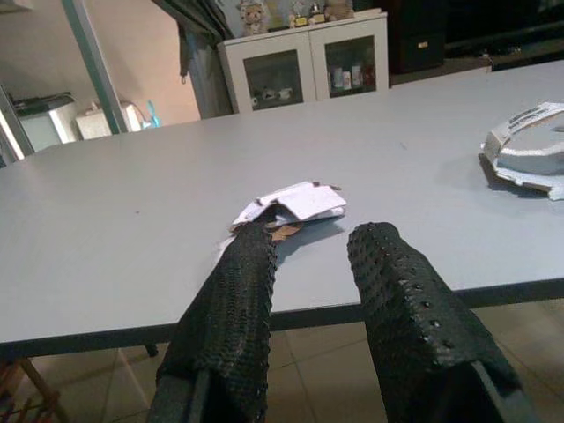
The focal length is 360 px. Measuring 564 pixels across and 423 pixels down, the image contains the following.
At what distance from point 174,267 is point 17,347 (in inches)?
4.51

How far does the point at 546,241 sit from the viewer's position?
245 millimetres

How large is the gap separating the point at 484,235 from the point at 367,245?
213 millimetres

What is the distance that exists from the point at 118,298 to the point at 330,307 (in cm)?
15.9

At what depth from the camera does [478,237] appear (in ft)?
0.85

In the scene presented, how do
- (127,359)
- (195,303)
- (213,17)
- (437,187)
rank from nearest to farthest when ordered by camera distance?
1. (195,303)
2. (437,187)
3. (127,359)
4. (213,17)

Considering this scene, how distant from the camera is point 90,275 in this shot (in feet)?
0.98

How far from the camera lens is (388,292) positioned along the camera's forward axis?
0.07 meters

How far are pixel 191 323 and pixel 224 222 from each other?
0.927 ft

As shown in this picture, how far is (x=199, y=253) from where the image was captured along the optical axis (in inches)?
11.89

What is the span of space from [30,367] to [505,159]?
1170mm

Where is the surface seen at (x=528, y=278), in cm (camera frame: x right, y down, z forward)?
(14.8, 4.0, 21.7)

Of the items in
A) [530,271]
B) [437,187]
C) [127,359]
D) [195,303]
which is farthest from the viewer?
[127,359]

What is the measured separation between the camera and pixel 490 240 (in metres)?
0.26

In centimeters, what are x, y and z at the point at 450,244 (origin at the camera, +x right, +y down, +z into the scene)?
(11.9, 2.3, 25.8)

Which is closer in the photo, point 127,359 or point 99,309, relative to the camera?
point 99,309

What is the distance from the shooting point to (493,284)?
21.7 centimetres

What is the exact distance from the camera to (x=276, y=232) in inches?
11.00

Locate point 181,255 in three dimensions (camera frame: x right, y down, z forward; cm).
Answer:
(-8.9, 3.6, 30.4)

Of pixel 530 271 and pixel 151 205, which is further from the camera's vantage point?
pixel 151 205

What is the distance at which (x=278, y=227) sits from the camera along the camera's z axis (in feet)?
0.93

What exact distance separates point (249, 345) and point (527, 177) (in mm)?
333

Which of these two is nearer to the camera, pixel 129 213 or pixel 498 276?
pixel 498 276
